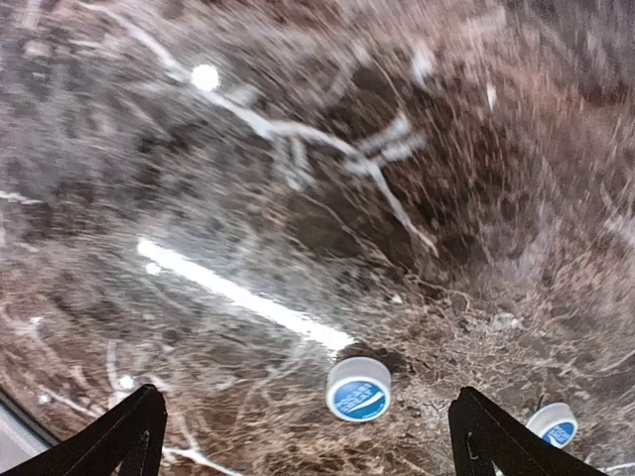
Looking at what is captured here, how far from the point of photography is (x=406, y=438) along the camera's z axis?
0.164 metres

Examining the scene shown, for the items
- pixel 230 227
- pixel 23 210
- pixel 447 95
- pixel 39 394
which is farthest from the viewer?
pixel 39 394

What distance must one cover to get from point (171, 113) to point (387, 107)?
95mm

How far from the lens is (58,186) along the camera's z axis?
0.524 feet

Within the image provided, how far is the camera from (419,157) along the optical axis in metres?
0.128

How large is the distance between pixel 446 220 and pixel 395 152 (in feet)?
0.116

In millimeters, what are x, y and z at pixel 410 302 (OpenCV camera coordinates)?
(45, 28, 144)

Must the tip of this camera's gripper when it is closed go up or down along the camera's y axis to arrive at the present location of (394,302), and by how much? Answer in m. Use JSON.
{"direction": "up", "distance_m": 0.024}

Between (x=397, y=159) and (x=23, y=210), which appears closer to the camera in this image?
(x=397, y=159)

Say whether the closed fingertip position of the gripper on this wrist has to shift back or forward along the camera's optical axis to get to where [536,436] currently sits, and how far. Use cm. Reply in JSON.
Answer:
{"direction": "back", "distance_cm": 3.4}

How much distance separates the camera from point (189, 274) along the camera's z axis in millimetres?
157

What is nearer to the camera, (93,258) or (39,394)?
(93,258)

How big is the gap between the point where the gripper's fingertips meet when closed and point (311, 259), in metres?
0.068

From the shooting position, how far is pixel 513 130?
0.386 ft

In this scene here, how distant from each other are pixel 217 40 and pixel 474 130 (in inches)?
4.52

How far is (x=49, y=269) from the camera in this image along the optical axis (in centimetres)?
17.6

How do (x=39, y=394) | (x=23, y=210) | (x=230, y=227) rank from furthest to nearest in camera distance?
(x=39, y=394), (x=23, y=210), (x=230, y=227)

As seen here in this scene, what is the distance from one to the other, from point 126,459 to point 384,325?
0.117 m

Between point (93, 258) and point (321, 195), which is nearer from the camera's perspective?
point (321, 195)

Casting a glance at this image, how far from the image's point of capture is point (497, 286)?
0.443ft

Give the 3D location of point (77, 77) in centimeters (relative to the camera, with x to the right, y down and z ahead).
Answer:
(-12.5, -8.8, 14.1)

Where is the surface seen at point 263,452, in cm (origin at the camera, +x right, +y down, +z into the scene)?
(-2.8, 13.4, 18.3)

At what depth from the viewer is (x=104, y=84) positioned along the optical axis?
140mm

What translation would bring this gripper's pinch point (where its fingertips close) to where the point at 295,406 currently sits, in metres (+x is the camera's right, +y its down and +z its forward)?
(-0.007, 0.038, 0.075)

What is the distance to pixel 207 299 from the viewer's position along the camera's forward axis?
0.522 feet

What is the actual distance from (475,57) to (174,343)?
0.201m

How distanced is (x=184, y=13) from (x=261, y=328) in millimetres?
154
